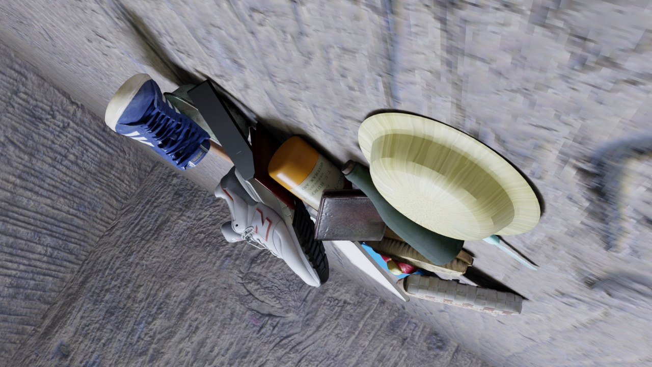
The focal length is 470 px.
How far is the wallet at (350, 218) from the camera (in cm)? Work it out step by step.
Edges: (315, 224), (386, 225)
Physical size across the line of sight ≈ 9.5 cm
Size in the image = √((386 - 315)² + (225 - 224)²) = 71 px
Depth = focal length · physical size / size in the image = 470 · 9.5 / 71 = 62.9 cm
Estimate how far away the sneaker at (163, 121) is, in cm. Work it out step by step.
Edges: (118, 89), (196, 165)
Physical size across the line of sight ≈ 16.2 cm
Size in the image = √((196 - 118)² + (165 - 89)²) = 109 px
Depth = focal length · physical size / size in the image = 470 · 16.2 / 109 = 69.9 cm
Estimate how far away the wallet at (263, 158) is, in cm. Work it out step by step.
Edges: (260, 123), (283, 202)
Physical size across the line of sight ≈ 12.1 cm
Size in the image = √((283 - 260)² + (202 - 123)²) = 82 px
Depth = focal length · physical size / size in the image = 470 · 12.1 / 82 = 69.4 cm
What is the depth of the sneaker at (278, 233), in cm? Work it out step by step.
Edges: (214, 194), (325, 254)
Physical size across the line of sight ≈ 19.7 cm
Size in the image = √((325 - 214)² + (254 - 194)²) = 126 px
Depth = focal length · physical size / size in the image = 470 · 19.7 / 126 = 73.5 cm
